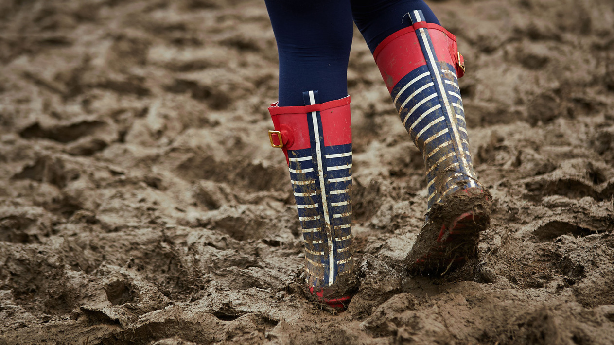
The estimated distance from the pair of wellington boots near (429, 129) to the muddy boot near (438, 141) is 1 inch.
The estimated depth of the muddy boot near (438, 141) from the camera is 38 inches.
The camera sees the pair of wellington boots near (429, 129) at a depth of 38 inches.
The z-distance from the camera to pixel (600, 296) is 36 inches.
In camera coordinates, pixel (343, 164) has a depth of 40 inches.
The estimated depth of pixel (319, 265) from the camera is 40 inches.
